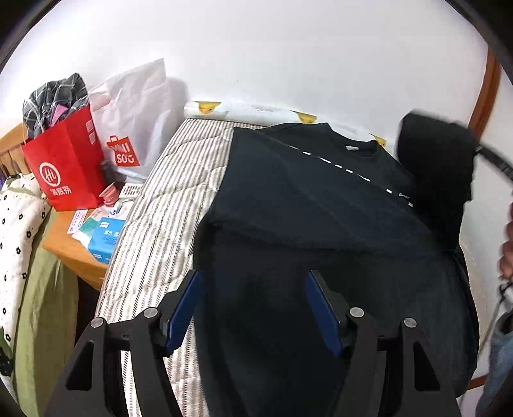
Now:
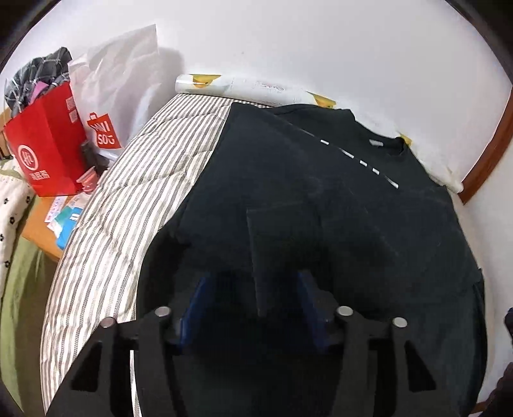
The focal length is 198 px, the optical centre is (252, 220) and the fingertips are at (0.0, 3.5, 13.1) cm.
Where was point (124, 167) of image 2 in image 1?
[160, 179]
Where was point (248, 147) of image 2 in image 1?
[251, 163]
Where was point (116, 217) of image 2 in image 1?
[161, 215]
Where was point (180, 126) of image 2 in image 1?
[196, 147]
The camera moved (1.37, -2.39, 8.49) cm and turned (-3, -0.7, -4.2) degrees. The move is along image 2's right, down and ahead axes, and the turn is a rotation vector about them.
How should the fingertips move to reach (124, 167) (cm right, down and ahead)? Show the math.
Same point in image 1: (160, 179)
Lens distortion: too large to triangulate
Estimated depth: about 18.7 cm
Right of the camera: about -14.8 cm
Down from the camera: about -6.1 cm
From the fingertips = (right, down, depth) - fingertips = (-14.8, -6.1, 18.7) - (0.0, 3.5, 13.1) = (-14.8, -9.6, 5.6) cm
Between the fingers? no
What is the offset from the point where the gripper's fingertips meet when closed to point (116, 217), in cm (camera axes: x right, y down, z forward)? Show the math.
Same point in image 1: (161, 215)
Lens distortion: too large to triangulate
Estimated depth: about 15.3 cm
Right of the camera: about -12.8 cm
Down from the camera: about -0.3 cm
From the fingertips = (right, down, depth) - fingertips = (-12.8, -0.3, 15.3) - (0.0, 3.5, 13.1) = (-12.8, -3.8, 2.2) cm
Between the fingers? no
